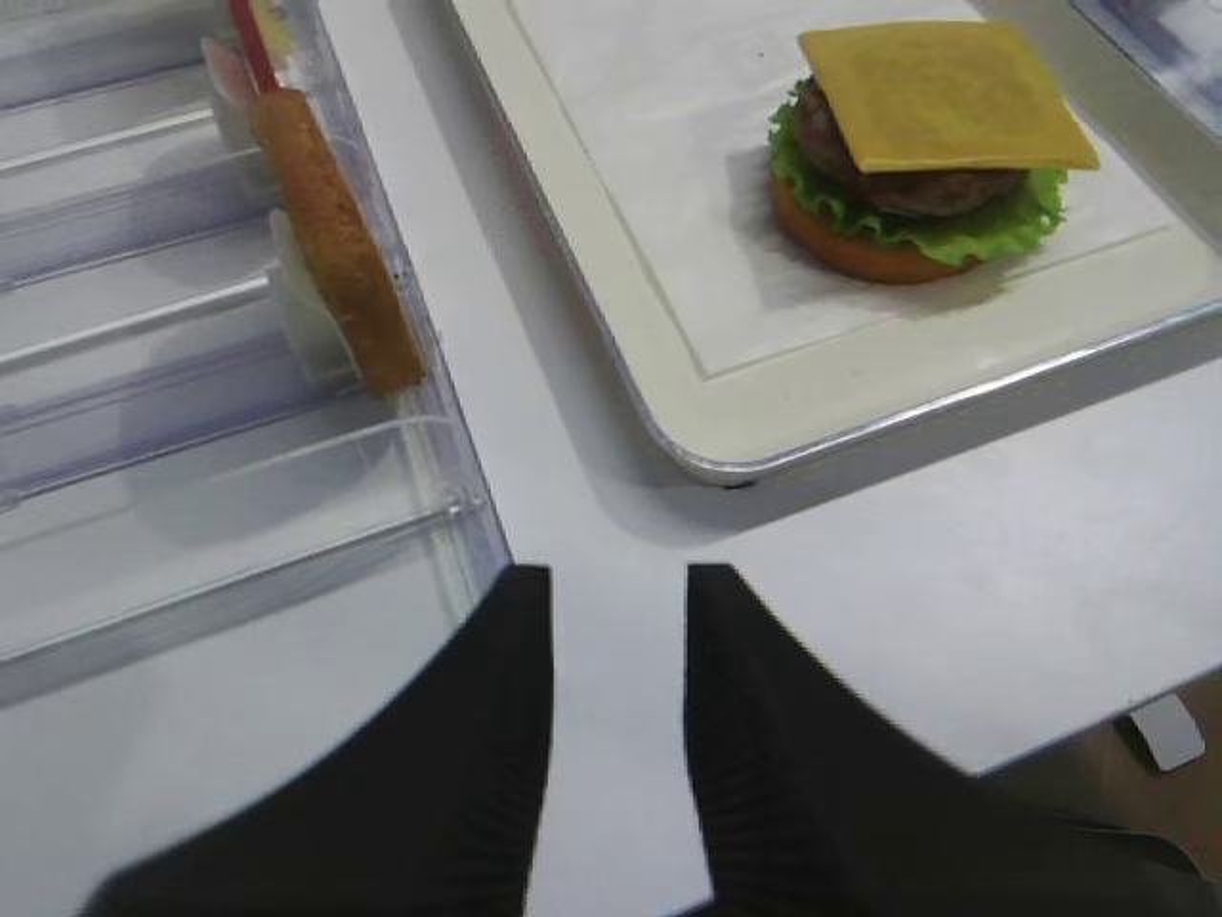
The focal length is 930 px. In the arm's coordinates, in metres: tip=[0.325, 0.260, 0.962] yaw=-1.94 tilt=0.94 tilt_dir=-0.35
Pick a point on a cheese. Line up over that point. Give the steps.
Cheese: at (946, 92)
Spot straight below the gripper: (636, 830)
Gap right in the image ≈ 0.121 m
Gap up in the image ≈ 0.240 m
Image right, in the arm's axes = (cos(yaw), sin(yaw)) = (cos(-1.94), sin(-1.94)) = (-0.361, -0.933)
Image up, in the arm's axes = (-sin(yaw), cos(yaw)) = (0.933, -0.361)
Move = gap right × image right + gap up × image up = 0.121 × (-0.361, -0.933) + 0.240 × (0.933, -0.361) = (0.180, -0.200) m
Goal = tip + move = (0.325, 0.260) + (0.180, -0.200) = (0.505, 0.060) m
Length of the move = √(0.180² + (-0.200)²) = 0.269 m
Lined up to begin with (within 0.02 m)? 0.269 ≥ 0.02, so no
